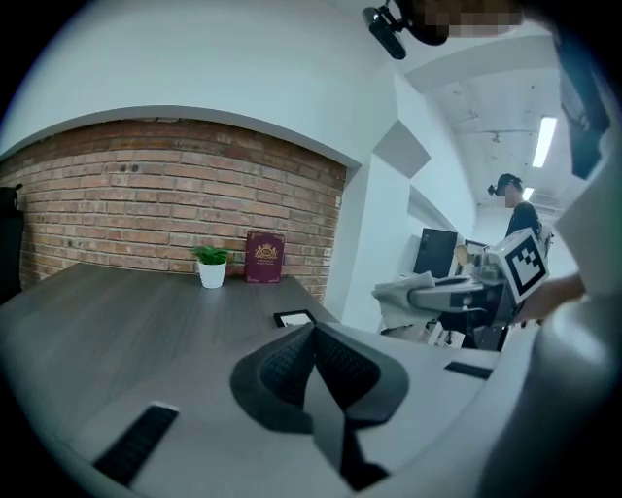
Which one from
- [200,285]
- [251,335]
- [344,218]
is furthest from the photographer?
[344,218]

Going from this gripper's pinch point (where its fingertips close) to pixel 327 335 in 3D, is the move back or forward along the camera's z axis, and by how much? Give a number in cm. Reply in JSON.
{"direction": "back", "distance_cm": 2.6}

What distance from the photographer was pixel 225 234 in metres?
0.609

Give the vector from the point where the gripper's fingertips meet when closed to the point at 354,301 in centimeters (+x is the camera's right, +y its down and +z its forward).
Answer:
(24.5, 24.0, 66.9)

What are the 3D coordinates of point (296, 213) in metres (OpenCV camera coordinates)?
(-0.065, -0.184, 0.741)

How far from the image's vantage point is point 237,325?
0.334 meters

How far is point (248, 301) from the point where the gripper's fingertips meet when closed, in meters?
0.433

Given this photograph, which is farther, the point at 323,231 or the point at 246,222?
the point at 323,231

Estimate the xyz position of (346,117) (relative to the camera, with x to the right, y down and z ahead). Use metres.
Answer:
(0.195, -0.694, 0.602)

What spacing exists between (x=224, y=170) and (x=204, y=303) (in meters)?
0.549

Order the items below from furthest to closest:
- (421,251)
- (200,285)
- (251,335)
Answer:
(421,251) > (200,285) > (251,335)

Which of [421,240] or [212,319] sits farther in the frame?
[421,240]

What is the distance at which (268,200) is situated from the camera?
2.185 feet

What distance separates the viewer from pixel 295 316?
412 mm

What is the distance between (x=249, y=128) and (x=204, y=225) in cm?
46.8

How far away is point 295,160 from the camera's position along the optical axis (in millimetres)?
680

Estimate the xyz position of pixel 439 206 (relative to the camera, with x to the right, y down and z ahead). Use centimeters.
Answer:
(136.2, -44.4, 119.8)

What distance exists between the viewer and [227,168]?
0.556 m

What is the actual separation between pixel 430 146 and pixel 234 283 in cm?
130.4

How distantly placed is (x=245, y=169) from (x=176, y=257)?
505 millimetres

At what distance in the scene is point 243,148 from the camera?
562mm

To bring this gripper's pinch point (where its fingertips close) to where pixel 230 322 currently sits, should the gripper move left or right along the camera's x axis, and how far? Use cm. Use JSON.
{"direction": "left", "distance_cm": 21.8}

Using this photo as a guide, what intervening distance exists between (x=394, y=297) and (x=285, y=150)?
2.505ft

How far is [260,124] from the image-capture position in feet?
1.556

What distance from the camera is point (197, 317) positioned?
1.037 ft

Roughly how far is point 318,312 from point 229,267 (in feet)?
1.503

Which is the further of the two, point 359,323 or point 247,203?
point 359,323
